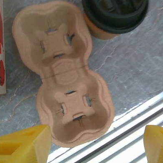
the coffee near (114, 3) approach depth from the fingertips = 5.6 inches
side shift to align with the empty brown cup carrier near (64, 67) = left: 1.9 inches
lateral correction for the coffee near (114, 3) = right: 0.8 inches
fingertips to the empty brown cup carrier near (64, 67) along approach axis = 5.8 inches
